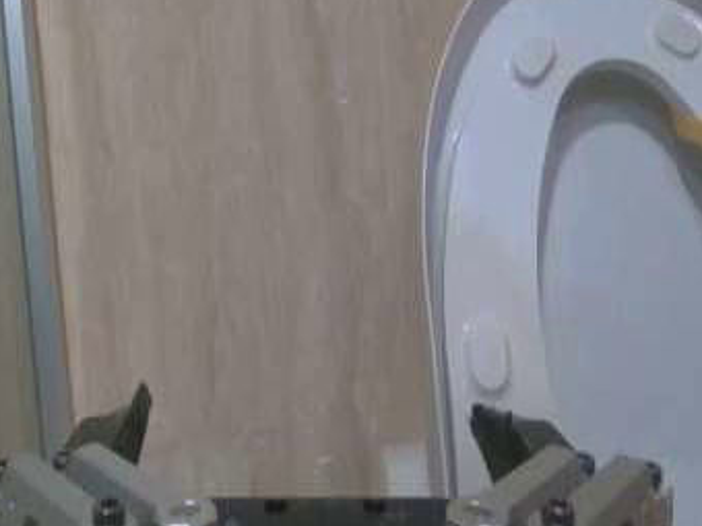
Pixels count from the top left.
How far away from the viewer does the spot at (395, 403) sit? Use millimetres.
869
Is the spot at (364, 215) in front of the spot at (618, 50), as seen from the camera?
no
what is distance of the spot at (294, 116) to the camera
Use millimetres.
839
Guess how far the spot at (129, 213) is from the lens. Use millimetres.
820
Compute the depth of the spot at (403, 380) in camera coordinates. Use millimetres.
871
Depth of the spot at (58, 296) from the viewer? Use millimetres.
803
